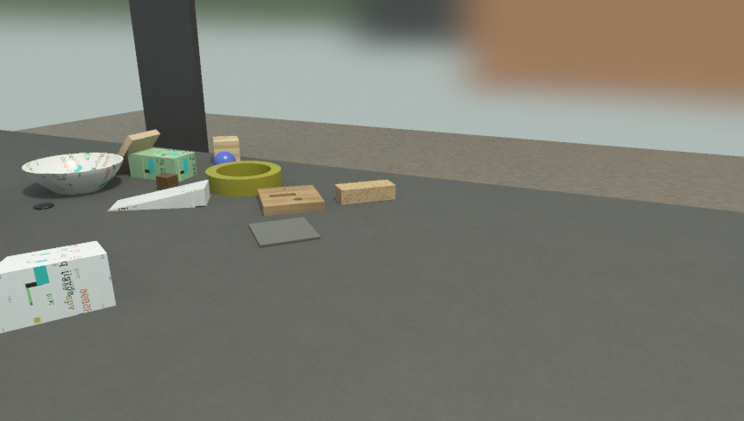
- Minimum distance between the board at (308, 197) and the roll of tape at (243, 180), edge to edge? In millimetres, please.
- 10 millimeters
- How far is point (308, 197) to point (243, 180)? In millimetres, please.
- 99 millimeters
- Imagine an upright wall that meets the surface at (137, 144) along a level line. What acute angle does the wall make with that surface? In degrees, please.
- 39 deg
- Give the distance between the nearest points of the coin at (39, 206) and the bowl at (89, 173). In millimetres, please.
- 26 millimeters
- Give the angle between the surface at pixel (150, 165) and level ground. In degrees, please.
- 90 deg
